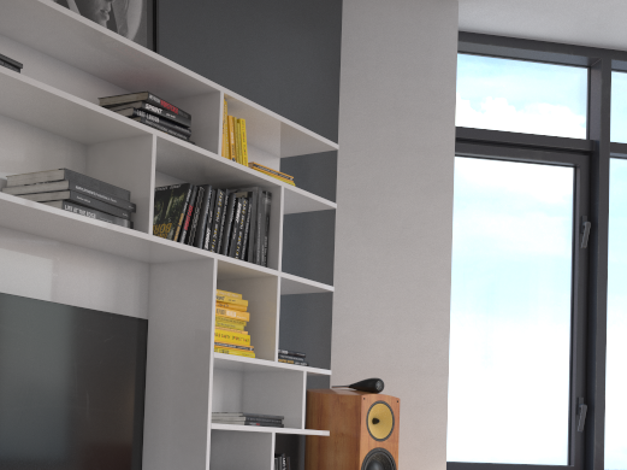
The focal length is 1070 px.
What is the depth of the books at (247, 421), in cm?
414.1
